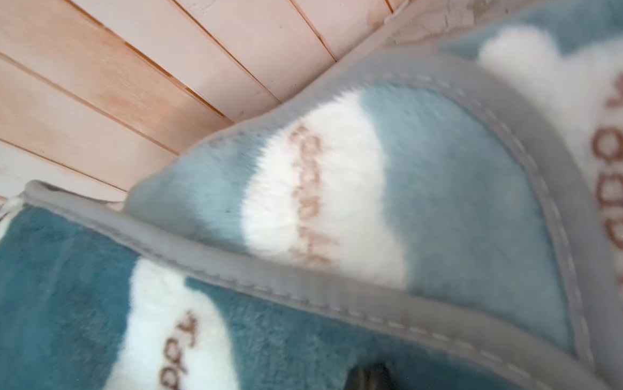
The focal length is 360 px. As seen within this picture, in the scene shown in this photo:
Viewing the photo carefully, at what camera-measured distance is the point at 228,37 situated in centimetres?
29.8

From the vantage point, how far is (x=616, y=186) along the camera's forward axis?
0.211 ft

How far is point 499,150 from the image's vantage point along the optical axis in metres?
0.076

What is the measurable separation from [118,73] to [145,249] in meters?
0.222

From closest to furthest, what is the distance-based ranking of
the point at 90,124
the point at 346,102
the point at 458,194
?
the point at 458,194, the point at 346,102, the point at 90,124

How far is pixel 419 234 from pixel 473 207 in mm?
15

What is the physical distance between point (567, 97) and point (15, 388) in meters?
0.199

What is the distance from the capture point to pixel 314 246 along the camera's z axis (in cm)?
10.7

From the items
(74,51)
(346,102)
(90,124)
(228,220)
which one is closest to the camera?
(346,102)

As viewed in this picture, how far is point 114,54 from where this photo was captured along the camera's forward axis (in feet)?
0.975

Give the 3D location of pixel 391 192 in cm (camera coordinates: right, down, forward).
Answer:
(2.2, -0.1, 9.5)

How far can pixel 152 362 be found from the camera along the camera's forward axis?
0.127 metres

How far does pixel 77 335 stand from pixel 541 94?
0.165m

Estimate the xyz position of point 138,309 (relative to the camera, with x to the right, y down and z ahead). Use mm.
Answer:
(-57, 36, 135)

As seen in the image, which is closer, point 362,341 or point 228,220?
point 362,341

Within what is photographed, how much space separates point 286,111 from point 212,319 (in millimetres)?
65

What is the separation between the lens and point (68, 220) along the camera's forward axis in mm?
172

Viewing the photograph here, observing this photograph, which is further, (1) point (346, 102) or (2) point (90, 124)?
(2) point (90, 124)

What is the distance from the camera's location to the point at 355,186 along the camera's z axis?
0.336ft

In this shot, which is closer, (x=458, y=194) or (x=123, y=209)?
(x=458, y=194)

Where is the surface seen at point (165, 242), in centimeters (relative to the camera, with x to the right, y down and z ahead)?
(-4.9, 1.5, 13.4)

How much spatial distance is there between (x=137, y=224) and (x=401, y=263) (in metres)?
0.103

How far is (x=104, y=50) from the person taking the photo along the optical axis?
0.967 ft
